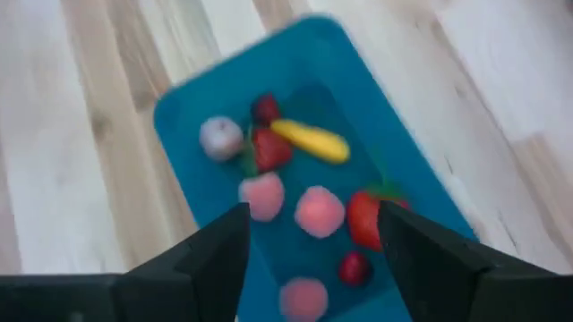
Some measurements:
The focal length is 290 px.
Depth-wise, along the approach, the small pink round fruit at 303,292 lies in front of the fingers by 50 mm.
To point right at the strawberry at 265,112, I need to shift 27 mm to the left and 15 mm up.
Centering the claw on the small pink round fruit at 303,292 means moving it 0 mm to the left and 88 mm down.
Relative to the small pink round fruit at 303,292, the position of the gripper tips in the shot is higher.
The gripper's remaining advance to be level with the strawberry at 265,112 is 121 mm.
